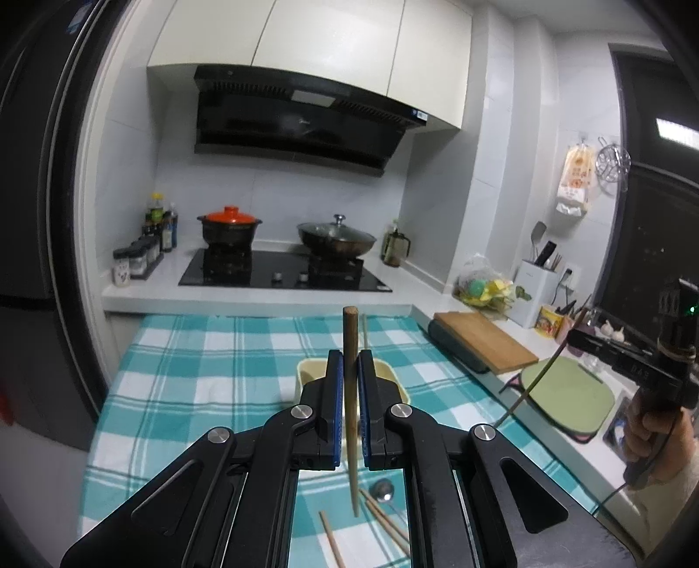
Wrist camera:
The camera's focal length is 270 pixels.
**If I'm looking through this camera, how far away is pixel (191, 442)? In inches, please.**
Around 13.0 inches.

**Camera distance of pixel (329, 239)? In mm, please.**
Roughly 920 millimeters.

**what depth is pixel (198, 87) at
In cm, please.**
It's roughly 63.4 centimeters from the lens.

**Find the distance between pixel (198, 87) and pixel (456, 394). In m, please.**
I get 1.238 meters.

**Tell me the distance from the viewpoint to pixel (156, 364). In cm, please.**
Around 46.5 centimeters.

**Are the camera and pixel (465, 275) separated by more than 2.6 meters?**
nope

